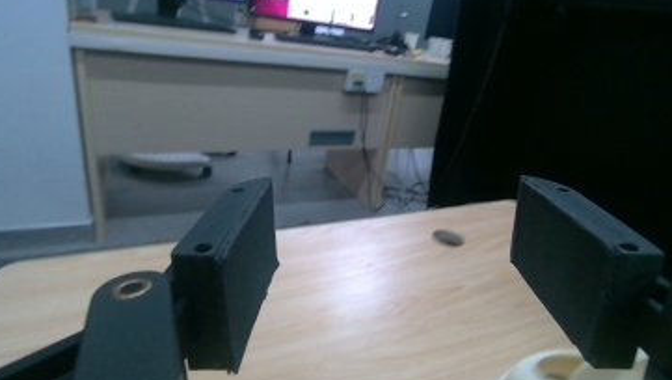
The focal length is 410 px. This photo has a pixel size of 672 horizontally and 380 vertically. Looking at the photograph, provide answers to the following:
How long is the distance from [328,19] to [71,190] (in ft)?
4.02

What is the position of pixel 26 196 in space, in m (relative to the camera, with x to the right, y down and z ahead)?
(-0.972, 0.020, 1.309)

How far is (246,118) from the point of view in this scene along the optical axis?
4.953 feet

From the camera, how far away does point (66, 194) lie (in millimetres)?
1357

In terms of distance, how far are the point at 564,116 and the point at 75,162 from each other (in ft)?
5.42

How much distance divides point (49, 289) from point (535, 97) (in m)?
1.55

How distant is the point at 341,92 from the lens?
5.303 feet

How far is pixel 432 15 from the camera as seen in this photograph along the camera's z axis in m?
2.25

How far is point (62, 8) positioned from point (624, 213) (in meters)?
1.77

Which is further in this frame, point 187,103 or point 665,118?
point 187,103

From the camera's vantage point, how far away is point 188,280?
2.66 inches

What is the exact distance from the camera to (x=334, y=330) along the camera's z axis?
0.41 m

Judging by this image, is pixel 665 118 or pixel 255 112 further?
pixel 255 112

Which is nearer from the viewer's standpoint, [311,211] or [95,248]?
[95,248]

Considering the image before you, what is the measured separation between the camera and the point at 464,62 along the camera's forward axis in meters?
1.45

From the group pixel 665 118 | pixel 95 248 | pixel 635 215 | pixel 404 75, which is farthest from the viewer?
pixel 404 75

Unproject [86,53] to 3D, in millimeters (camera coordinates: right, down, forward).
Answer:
(-743, -409, 1224)

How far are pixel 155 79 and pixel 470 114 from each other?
1.11 metres

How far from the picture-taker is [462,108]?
1.51 metres

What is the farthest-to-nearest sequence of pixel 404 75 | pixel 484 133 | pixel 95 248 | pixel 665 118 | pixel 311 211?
pixel 311 211 → pixel 404 75 → pixel 484 133 → pixel 95 248 → pixel 665 118

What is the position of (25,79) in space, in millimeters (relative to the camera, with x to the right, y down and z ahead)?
(-882, -316, 1175)

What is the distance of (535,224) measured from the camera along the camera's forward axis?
0.306 ft

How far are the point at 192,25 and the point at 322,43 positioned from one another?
0.51m
